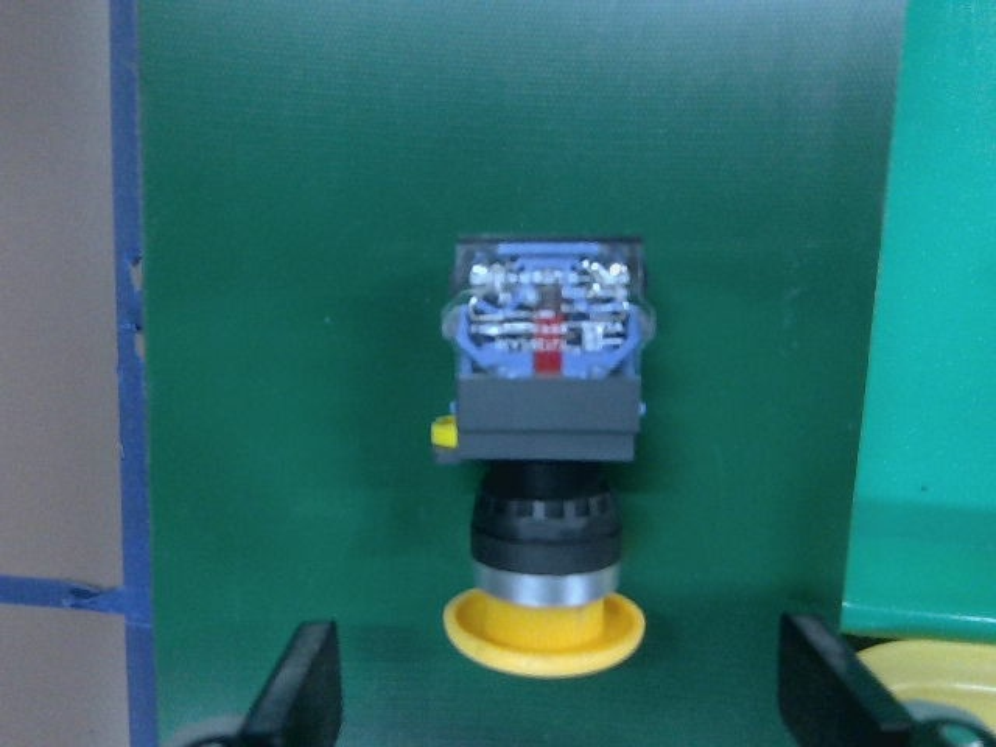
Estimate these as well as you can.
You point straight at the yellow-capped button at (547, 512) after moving 0.4 cm left and 3.7 cm up.
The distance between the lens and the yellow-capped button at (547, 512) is 12.7 cm.
